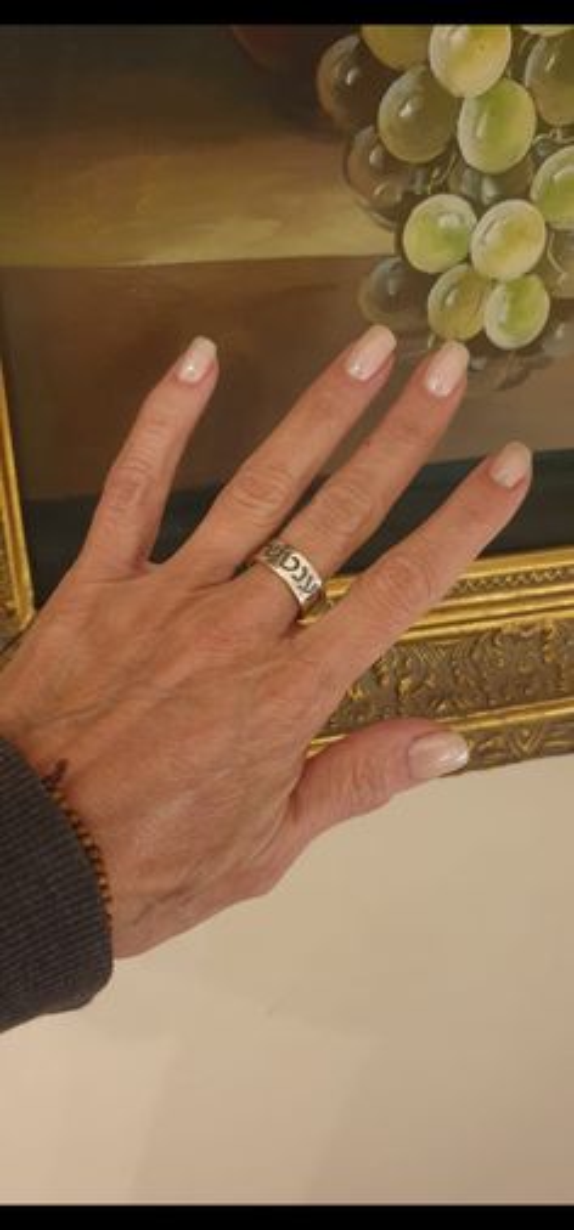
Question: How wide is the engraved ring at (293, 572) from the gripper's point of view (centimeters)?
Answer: The engraved ring at (293, 572): about 0.9 centimeters.

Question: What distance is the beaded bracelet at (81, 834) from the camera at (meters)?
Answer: Depth: 0.486 meters.

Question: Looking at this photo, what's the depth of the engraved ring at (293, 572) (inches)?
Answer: Depth: 20.4 inches.

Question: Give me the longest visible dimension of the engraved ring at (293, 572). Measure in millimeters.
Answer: 21 millimeters, roughly.

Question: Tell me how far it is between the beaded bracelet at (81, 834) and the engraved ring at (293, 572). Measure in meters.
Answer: approx 0.094 meters

